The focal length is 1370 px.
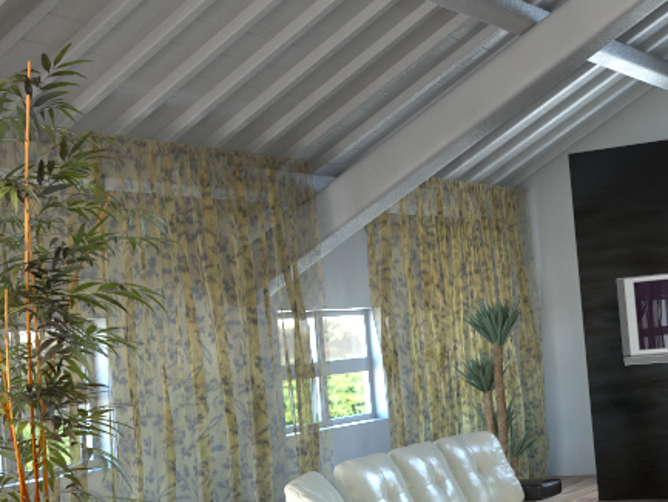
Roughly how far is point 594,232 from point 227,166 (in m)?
3.70

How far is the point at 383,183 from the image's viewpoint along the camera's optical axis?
30.2 feet

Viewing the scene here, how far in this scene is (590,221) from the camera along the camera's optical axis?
33.1 feet

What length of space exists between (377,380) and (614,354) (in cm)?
237

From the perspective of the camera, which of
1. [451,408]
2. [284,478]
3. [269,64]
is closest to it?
[269,64]

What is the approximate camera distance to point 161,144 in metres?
11.8

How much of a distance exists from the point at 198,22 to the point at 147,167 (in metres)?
4.82

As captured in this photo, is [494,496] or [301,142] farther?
[301,142]

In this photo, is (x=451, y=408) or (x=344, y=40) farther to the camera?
(x=451, y=408)

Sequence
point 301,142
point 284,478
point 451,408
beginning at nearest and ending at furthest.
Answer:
point 301,142, point 284,478, point 451,408

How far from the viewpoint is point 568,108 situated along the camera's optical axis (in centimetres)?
1102

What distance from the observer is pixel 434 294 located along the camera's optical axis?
20419mm

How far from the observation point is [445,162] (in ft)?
30.3

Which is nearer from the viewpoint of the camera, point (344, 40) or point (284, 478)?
point (344, 40)

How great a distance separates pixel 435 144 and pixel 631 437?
2.72 metres

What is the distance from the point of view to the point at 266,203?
13.7m

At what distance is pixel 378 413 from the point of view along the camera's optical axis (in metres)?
11.6

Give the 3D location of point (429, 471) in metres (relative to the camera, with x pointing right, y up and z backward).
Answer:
(0.45, -1.04, -6.47)

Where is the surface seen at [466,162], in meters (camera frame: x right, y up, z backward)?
(1.08, 0.71, -11.05)

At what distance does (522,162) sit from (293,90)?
3.66 metres

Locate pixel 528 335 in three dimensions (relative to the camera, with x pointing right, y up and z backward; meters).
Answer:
(3.57, -1.56, -24.93)

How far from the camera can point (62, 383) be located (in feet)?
18.5

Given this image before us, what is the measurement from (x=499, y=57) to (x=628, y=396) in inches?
111
